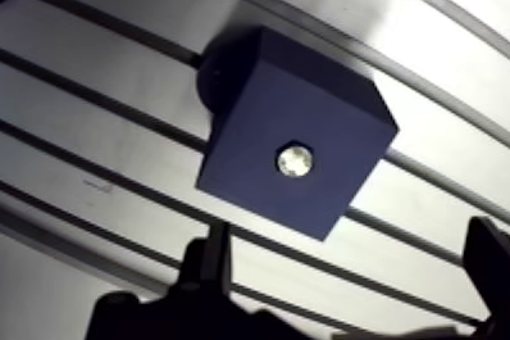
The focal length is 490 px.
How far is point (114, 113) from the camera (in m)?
0.303
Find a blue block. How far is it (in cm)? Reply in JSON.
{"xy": [286, 98], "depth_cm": 22.0}
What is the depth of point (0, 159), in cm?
32.1
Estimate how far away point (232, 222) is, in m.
0.343
